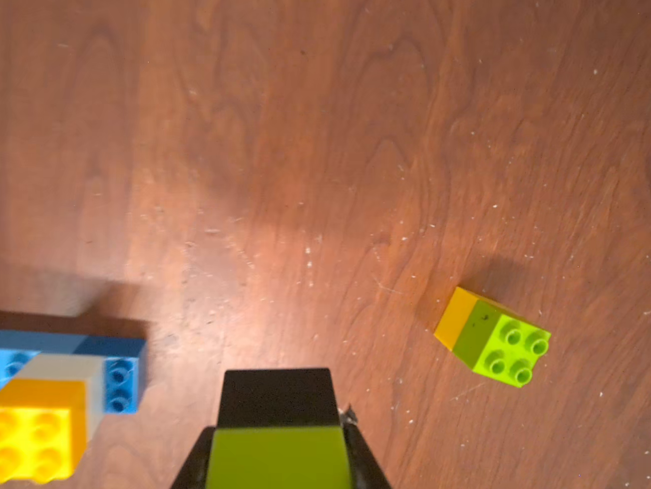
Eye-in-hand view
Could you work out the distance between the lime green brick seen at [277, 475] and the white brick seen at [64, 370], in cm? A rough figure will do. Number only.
12

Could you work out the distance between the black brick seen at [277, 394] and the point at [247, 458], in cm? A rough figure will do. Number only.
2

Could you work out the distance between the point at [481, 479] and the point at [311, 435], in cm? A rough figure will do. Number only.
23

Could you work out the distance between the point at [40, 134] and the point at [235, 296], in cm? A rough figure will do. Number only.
11

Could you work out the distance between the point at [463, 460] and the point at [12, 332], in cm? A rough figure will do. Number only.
28

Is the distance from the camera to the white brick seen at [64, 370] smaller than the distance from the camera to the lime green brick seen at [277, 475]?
no

